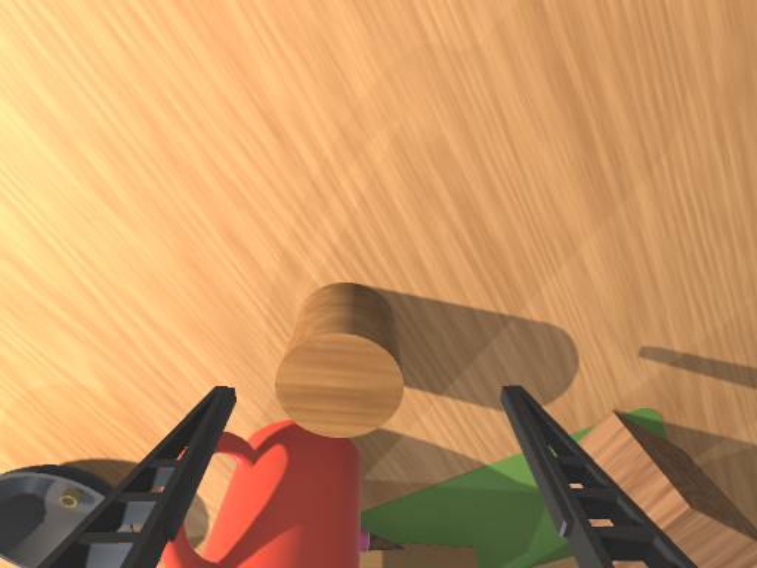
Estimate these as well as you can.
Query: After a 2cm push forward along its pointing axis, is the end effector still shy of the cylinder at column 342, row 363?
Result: yes
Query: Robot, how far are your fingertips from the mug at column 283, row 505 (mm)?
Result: About 102mm straight-line.
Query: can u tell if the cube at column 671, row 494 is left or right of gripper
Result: right
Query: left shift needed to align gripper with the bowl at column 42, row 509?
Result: yes
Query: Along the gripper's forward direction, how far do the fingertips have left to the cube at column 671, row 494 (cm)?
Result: Approximately 3.1cm.
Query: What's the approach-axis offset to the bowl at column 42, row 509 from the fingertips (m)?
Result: It's 0.078m.
